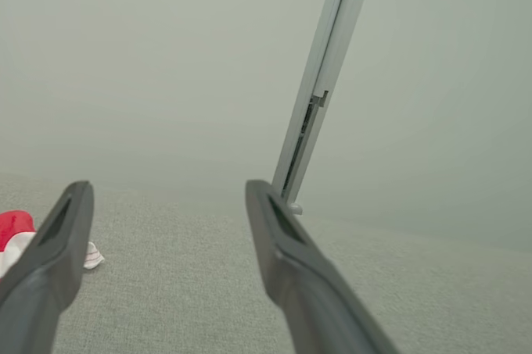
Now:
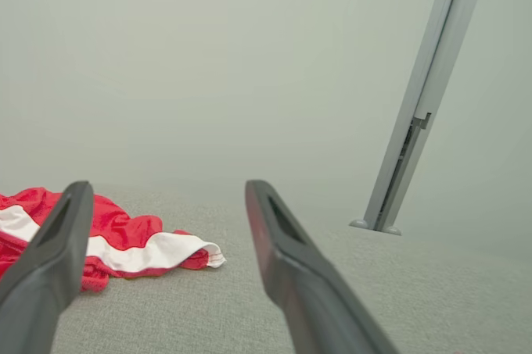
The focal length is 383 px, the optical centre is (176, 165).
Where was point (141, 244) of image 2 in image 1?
[0, 248]
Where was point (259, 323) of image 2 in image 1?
[133, 333]
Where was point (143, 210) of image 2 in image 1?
[17, 204]
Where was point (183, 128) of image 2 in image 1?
[82, 108]
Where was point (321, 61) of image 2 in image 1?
[223, 37]
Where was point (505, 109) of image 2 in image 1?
[395, 87]
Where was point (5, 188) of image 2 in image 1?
out of view
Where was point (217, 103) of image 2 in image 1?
[118, 81]
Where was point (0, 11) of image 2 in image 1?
out of view
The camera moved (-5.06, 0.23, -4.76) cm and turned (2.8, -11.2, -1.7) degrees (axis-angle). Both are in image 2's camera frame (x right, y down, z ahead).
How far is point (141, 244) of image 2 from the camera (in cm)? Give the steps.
Match in image 1: (0, 248)
Lens distortion: small
With the camera's turn undone = (0, 248) rotated by (-2.8, 11.2, 1.7) degrees = (80, 258)
Parallax in x = 80 - 141 = -61 px
Pixels from centre = 80 - 176 = -96 px
Depth = (focal length · move right - pixels from centre · move ahead) / parallax = (383 · (-5.06) - (-96) · (-4.76)) / (-61) = (-1937.98 - 456.96) / (-61) = -2394.94 / (-61) = 39.3 cm
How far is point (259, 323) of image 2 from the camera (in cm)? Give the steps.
Match in image 1: (133, 333)
Lens distortion: small
With the camera's turn undone = (133, 333) rotated by (-2.8, 11.2, 1.7) degrees = (203, 355)
Parallax in x = 203 - 259 = -56 px
Pixels from centre = 203 - 176 = 27 px
Depth = (focal length · move right - pixels from centre · move ahead) / parallax = (383 · (-5.06) - 27 · (-4.76)) / (-56) = (-1937.98 - (-128.52)) / (-56) = -1809.46 / (-56) = 32.3 cm
